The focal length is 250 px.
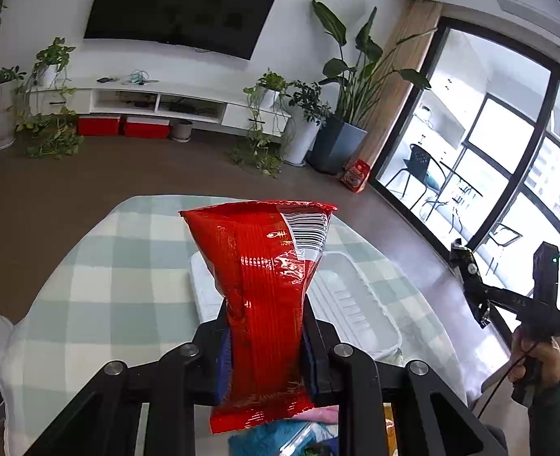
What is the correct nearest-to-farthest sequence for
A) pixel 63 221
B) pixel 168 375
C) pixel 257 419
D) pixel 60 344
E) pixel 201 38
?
1. pixel 168 375
2. pixel 257 419
3. pixel 60 344
4. pixel 63 221
5. pixel 201 38

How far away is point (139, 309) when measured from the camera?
261 mm

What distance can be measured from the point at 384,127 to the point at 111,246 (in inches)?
101.87

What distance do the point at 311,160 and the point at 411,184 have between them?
1284mm

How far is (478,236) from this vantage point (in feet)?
5.615

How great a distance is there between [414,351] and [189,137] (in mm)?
2003

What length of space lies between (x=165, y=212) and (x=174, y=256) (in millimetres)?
101

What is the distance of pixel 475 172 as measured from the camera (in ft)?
9.091

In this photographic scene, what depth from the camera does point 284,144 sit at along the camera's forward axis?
2131 millimetres

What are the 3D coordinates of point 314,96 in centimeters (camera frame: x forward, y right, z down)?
(193.9, 30.4, -111.2)

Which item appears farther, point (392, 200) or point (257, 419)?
point (392, 200)

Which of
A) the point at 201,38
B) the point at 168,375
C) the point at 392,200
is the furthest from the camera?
the point at 392,200

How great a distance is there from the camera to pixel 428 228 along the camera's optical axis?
2225mm

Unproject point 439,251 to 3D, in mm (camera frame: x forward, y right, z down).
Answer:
(2098, 1547, 210)

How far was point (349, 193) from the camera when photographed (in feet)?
7.384

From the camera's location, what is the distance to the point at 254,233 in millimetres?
109

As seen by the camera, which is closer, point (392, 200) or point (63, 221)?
point (63, 221)

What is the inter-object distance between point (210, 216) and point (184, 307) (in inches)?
8.82

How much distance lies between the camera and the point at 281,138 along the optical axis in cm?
212.5

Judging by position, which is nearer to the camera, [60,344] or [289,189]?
[60,344]

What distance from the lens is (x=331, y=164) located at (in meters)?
2.326

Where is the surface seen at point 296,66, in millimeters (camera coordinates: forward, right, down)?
(1921, 168, -1428)

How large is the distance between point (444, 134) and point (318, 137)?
2159mm
